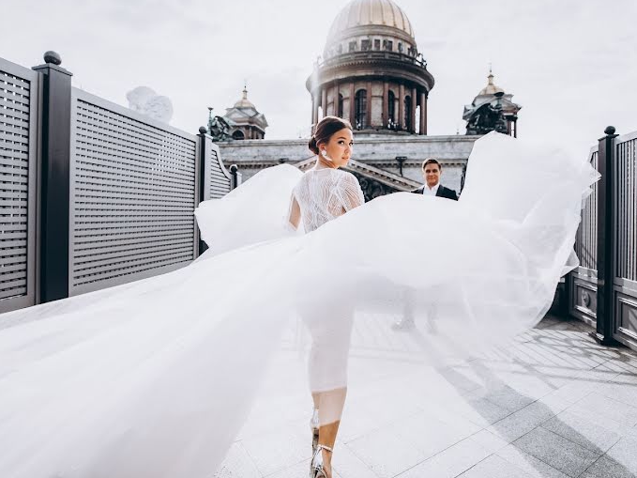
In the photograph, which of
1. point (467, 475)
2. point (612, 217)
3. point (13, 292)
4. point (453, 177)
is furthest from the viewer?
point (453, 177)

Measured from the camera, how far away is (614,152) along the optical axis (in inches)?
212

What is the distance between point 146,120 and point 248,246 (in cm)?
359

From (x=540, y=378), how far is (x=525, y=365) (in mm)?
377

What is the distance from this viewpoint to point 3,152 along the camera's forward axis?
326 cm

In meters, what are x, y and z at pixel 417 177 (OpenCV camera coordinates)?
(5.52, -3.52, 22.11)

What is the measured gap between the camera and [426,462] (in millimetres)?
2480

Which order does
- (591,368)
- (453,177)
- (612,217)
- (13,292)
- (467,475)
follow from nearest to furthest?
(467,475), (13,292), (591,368), (612,217), (453,177)

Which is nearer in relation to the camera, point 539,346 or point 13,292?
point 13,292

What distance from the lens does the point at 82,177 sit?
4.08 meters

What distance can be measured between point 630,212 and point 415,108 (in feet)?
97.6

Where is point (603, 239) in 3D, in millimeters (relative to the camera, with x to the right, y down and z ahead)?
(3748, 12, 5410)

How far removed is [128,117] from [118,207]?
1.23 meters

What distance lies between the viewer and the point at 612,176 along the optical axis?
5385 millimetres

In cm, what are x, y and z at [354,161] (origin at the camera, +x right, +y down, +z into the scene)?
(182, -422, 2075)

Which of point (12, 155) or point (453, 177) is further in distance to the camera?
point (453, 177)

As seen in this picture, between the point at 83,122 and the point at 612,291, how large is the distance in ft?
22.9

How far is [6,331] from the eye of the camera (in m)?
1.98

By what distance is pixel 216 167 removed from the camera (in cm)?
732

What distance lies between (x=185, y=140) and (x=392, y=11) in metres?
33.2

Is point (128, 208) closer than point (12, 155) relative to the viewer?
No

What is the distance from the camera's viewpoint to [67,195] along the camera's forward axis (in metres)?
3.81

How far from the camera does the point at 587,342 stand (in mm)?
5445
